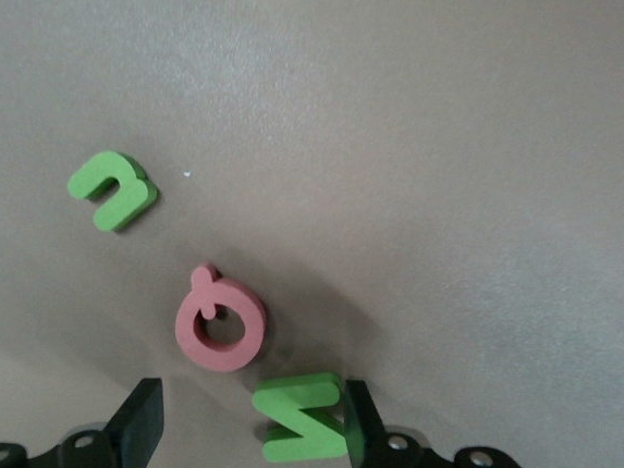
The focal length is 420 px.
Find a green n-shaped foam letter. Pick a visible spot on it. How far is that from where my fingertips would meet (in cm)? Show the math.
Where the fingertips would meet: at (252, 412), depth ≈ 16.4 cm
Green n-shaped foam letter: at (310, 433), depth ≈ 15.2 cm
Ahead = object depth - fingertip depth = 15.2 - 16.4 = -1.2 cm
Right of the fingertips ≈ 2.2 cm
Down from the fingertips ≈ 0.3 cm
Straight-line distance = √(ahead² + right² + down²) = √((-1.2)² + 2.2² + 0.3²) = 2.5 cm
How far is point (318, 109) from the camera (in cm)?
14.1
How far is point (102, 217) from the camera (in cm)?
14.8
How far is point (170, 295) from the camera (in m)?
0.158
